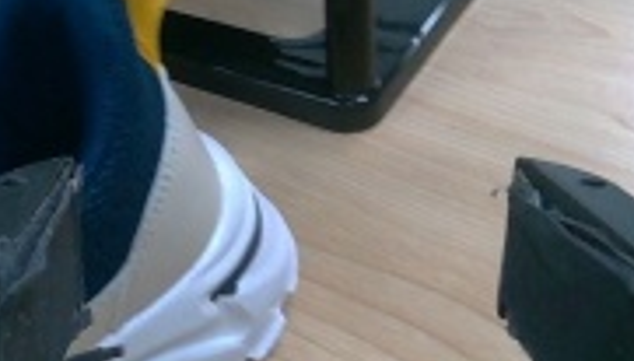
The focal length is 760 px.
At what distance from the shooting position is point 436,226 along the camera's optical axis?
0.239m

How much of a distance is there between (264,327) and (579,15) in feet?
0.651

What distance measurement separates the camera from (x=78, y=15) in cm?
15.0

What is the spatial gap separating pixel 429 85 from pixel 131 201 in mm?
163

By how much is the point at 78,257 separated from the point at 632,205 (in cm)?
6.7

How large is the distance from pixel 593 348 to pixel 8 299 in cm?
6.1

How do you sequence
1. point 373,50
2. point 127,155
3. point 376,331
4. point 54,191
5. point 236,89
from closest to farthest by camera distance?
point 54,191, point 127,155, point 376,331, point 373,50, point 236,89

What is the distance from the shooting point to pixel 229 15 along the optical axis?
1.094ft

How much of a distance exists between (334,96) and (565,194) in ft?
0.588

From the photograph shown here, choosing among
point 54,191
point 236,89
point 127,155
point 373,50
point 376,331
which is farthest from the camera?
point 236,89

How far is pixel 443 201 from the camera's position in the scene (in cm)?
24.6

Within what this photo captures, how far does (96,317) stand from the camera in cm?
15.8

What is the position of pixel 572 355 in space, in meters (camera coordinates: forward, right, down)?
(0.089, 0.028, 0.020)

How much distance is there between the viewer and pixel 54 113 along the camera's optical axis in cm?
16.6

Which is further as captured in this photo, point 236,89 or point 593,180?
point 236,89

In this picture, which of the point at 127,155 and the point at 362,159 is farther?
the point at 362,159

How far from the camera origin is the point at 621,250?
0.082m

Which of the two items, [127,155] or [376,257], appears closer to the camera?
[127,155]

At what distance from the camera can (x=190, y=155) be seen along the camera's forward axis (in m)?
0.172

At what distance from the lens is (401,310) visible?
21.6cm

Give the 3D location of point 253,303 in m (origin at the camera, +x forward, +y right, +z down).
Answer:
(0.193, -0.016, 0.031)

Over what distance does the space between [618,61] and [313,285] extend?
0.153 m

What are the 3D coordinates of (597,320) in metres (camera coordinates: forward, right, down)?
(0.084, 0.029, 0.015)
